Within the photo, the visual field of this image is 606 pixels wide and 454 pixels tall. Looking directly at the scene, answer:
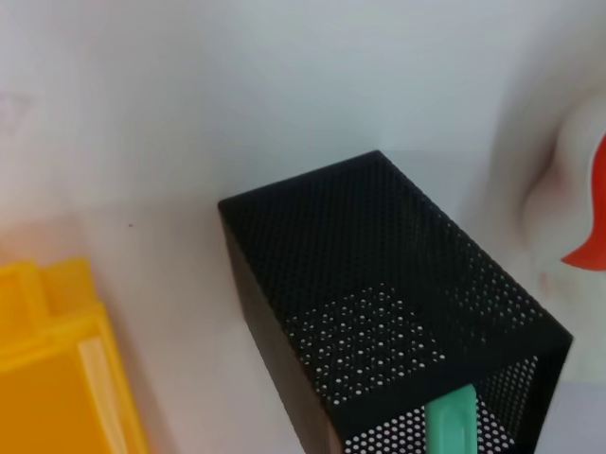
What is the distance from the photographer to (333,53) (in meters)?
0.203

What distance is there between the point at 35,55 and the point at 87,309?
0.075m

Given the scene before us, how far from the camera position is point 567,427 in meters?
0.390

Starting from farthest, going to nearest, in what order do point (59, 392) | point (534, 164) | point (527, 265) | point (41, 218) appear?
point (527, 265) > point (534, 164) > point (59, 392) > point (41, 218)

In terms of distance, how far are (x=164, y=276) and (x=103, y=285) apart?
23 millimetres

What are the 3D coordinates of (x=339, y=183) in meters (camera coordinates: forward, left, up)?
(0.220, -0.012, 0.017)

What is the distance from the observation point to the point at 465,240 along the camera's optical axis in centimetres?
18.9

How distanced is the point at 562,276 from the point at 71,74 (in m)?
0.265

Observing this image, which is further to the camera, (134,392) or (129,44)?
(134,392)

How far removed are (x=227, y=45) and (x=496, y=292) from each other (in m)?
0.114

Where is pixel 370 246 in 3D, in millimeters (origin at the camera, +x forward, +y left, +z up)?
(191, -21, -6)

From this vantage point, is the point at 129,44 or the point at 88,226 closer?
the point at 129,44

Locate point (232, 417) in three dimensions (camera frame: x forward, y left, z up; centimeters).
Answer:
(29.6, 3.9, -9.8)

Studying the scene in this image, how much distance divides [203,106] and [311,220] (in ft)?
0.178

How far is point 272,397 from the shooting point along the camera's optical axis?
30.0 centimetres

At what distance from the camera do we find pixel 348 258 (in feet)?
0.616

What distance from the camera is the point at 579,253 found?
0.863 feet

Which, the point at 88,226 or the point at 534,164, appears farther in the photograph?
the point at 534,164

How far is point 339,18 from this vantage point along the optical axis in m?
0.197

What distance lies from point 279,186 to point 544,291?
16.9 cm

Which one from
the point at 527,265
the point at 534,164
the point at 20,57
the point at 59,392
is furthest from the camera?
the point at 527,265

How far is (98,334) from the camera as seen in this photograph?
15.0 cm

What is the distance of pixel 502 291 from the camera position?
17.1cm
